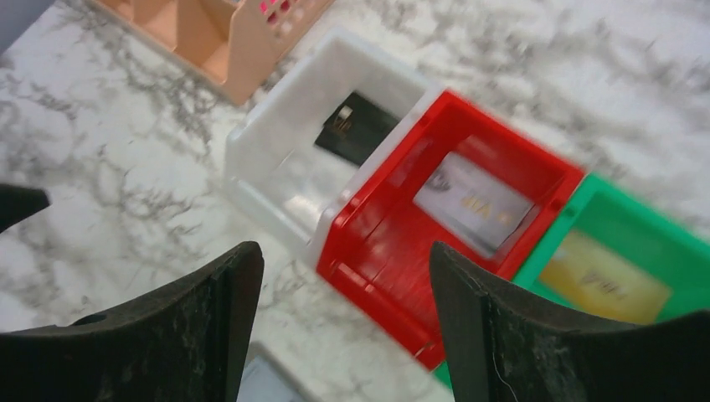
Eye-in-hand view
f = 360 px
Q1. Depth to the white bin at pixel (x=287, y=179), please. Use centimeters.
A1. 36.9 cm

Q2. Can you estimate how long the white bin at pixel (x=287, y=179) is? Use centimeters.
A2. 18.6 cm

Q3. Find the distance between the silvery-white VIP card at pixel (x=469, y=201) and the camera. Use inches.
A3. 13.0 in

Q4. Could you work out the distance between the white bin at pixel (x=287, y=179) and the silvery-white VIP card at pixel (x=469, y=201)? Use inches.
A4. 7.0 in

